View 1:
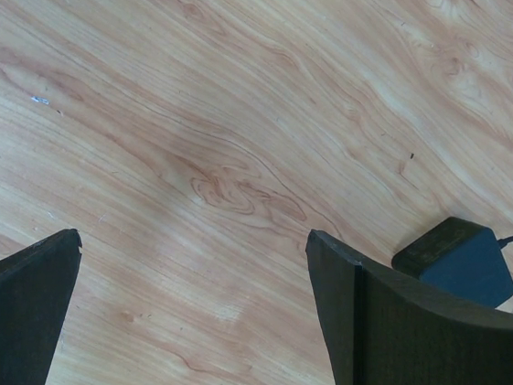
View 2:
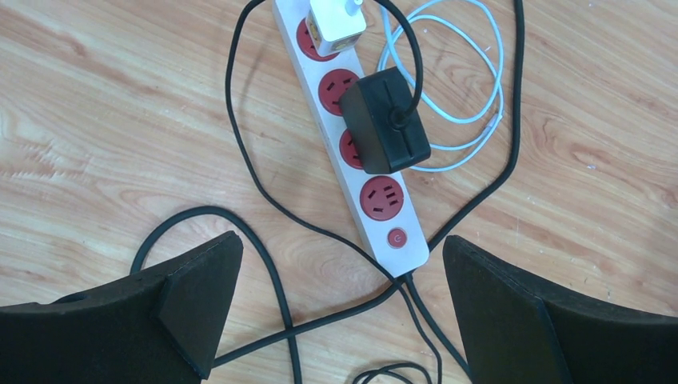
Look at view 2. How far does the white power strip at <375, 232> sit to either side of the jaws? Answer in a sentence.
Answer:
Relative to the jaws, the side-to-side position of the white power strip at <375, 232> is 2.4 cm to the right.
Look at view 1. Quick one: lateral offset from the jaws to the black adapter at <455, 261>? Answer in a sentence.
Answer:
Centering the tool tip on the black adapter at <455, 261> calls for a sideways translation of 17.1 cm to the right.
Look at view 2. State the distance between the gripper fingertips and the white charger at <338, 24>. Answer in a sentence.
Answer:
The gap from the gripper tips to the white charger at <338, 24> is around 15.7 cm.
